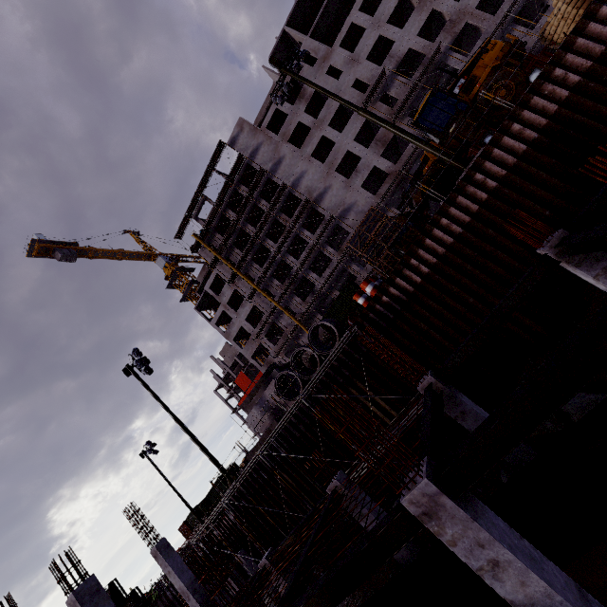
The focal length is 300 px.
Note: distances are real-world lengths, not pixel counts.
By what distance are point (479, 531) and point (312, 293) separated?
36.7 m

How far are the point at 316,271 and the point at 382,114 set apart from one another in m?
21.5

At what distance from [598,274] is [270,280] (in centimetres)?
3763

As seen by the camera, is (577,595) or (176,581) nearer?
(577,595)

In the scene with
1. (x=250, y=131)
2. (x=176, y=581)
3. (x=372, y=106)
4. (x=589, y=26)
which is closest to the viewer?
(x=589, y=26)

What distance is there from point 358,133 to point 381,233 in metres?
29.8

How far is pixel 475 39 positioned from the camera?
33.6 meters

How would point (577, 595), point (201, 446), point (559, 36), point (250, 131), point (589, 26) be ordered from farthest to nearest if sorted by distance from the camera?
point (250, 131) > point (201, 446) > point (559, 36) > point (589, 26) > point (577, 595)

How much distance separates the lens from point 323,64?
37500 millimetres

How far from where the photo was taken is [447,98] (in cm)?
1496

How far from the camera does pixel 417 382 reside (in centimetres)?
952

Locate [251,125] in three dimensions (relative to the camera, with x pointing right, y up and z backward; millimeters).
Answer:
(-7169, 24664, -42094)

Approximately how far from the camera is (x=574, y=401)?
27.2 feet

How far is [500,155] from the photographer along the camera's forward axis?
455 inches

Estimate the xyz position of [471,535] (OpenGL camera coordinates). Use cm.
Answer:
(236, -326, -426)

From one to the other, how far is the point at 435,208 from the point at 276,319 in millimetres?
26611

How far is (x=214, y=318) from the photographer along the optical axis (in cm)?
4744

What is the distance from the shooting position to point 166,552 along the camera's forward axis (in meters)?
14.6

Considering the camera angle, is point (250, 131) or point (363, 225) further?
point (250, 131)

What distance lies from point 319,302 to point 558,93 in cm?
3127

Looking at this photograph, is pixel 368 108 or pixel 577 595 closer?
pixel 577 595

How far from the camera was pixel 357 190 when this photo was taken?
37188mm

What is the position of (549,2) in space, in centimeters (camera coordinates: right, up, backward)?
(2406, 2944, -2967)
